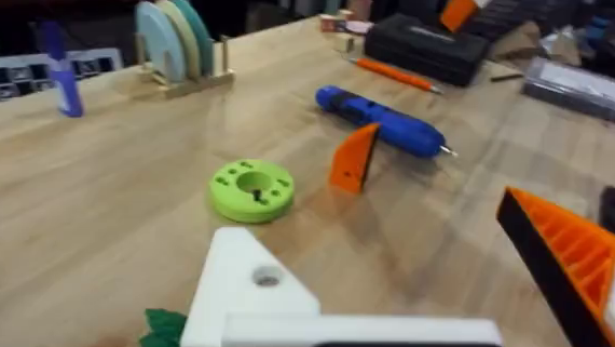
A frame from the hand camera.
What depth does the camera see point (51, 191) at? (Unit: centimeters) Digits only.
40.4
Where along the depth axis is point (72, 175), counting from the camera? (Unit: centimeters) Digits only.
42.7
Next: point (374, 34) or point (279, 114), which is closer to the camera?
point (279, 114)
Tell me the distance from the viewpoint to point (142, 129). (Unit: centimeters) Digits only.
51.5
